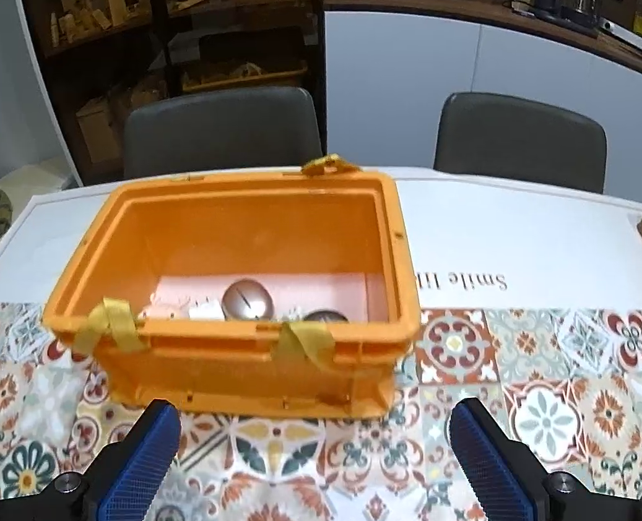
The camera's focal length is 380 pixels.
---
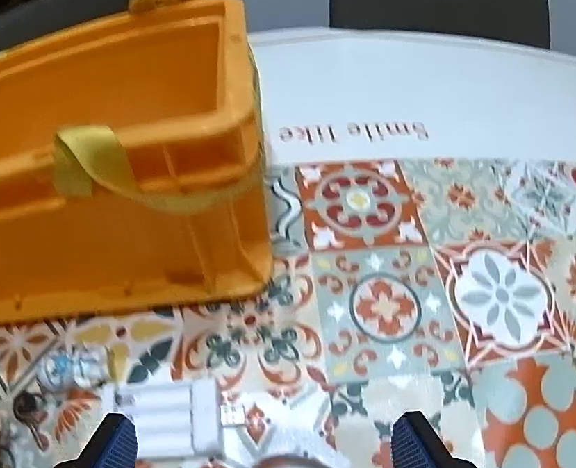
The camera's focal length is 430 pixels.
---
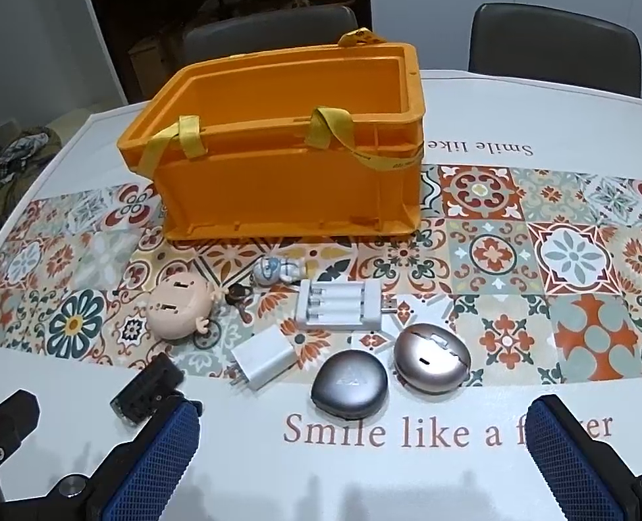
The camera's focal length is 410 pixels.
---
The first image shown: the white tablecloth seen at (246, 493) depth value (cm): 28.7
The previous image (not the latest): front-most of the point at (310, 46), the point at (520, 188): point at (520, 188)
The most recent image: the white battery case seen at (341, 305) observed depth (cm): 36.7
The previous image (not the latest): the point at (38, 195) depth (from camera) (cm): 19.6
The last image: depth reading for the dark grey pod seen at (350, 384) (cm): 29.8
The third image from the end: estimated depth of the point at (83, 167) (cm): 112.8
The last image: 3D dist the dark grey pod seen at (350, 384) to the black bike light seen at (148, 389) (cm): 17.3
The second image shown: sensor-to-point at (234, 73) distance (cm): 21.1
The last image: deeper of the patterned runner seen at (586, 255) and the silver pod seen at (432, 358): patterned runner
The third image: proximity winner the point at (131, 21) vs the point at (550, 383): point at (550, 383)
